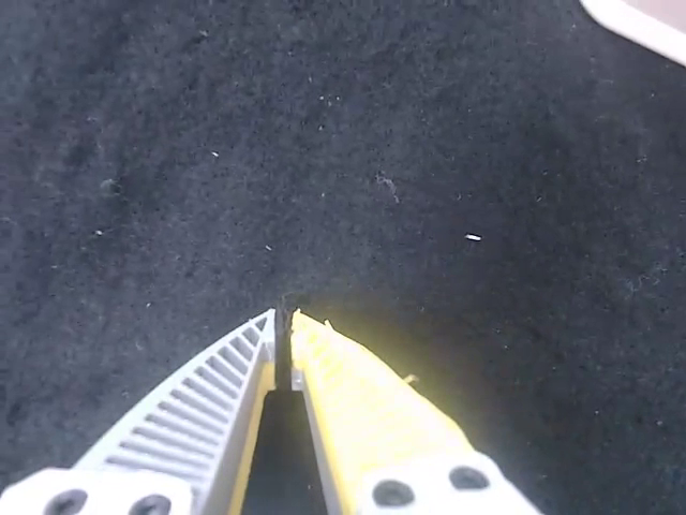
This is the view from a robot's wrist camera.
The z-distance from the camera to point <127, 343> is 4.9 in.
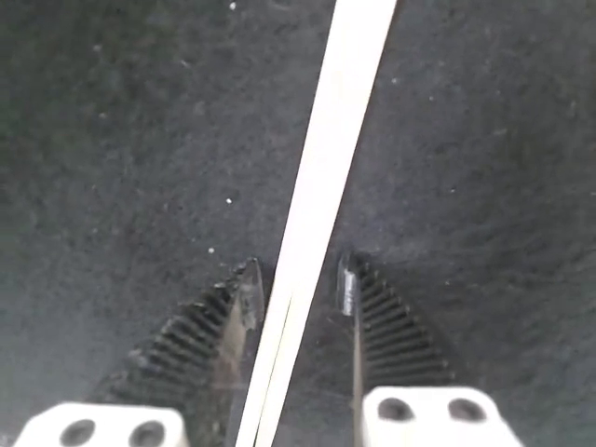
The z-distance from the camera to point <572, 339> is 5.1 in.
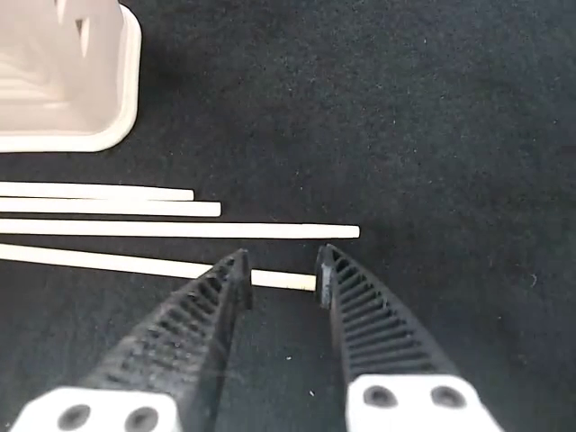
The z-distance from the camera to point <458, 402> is 3.0 in.
